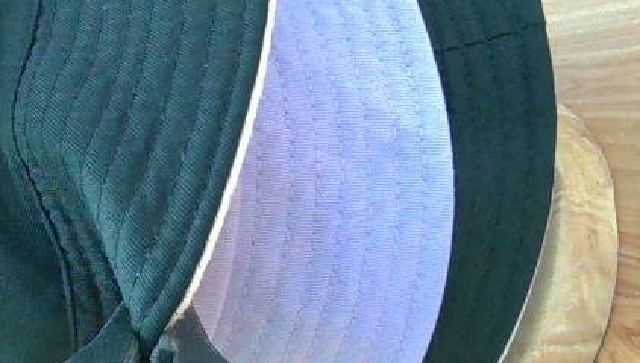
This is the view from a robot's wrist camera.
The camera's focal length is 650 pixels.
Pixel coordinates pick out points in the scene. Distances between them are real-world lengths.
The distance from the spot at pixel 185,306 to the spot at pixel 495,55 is 10.2 cm.
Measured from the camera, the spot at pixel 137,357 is 9.7 cm away.
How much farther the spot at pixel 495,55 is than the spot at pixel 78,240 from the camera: 3.8 cm.
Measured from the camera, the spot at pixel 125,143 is 12.6 cm away.
